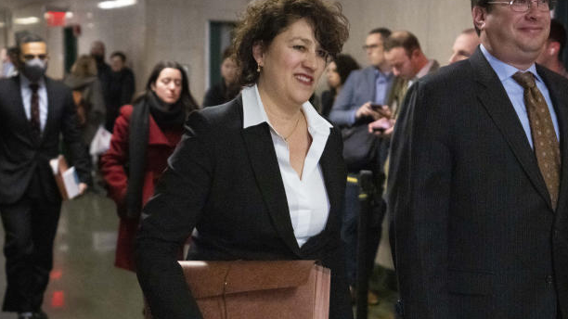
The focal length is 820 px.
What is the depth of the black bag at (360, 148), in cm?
568.4
